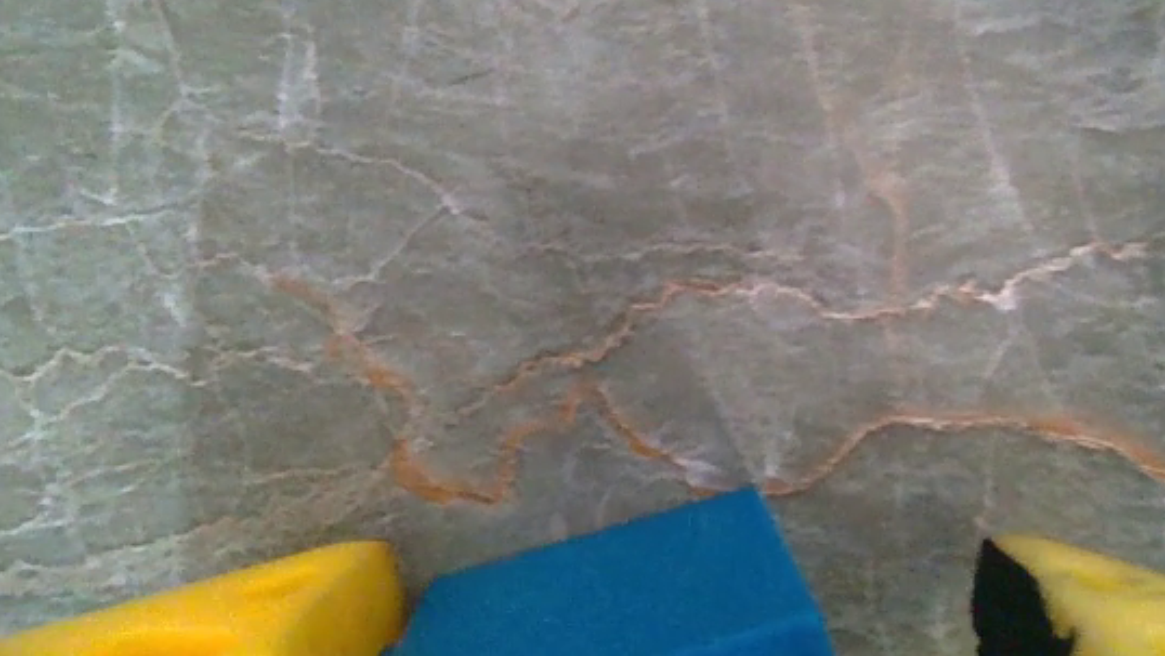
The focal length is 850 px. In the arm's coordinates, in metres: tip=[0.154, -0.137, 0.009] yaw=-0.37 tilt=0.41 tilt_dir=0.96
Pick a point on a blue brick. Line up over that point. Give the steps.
Blue brick: pixel (648, 650)
Where the gripper would land: (680, 583)
Offset right in the image: about -0.004 m
Offset up in the image: about 0.006 m (as if seen from straight overhead; perspective puts the point's pixel below the landing spot)
Image right, in the arm's axes = (cos(yaw), sin(yaw)) = (cos(-0.37), sin(-0.37)) = (0.932, -0.362)
Image up, in the arm's axes = (-sin(yaw), cos(yaw)) = (0.362, 0.932)
Move = offset right * image right + offset up * image up = -0.004 * (0.932, -0.362) + 0.006 * (0.362, 0.932) = (-0.002, 0.007) m
Target = tip + move = (0.154, -0.137) + (-0.002, 0.007) = (0.152, -0.130) m
Distance to move = sqrt((-0.002)^2 + 0.007^2) = 0.007 m
Lined up before moving (within 0.02 m)? 0.007 < 0.02, so yes
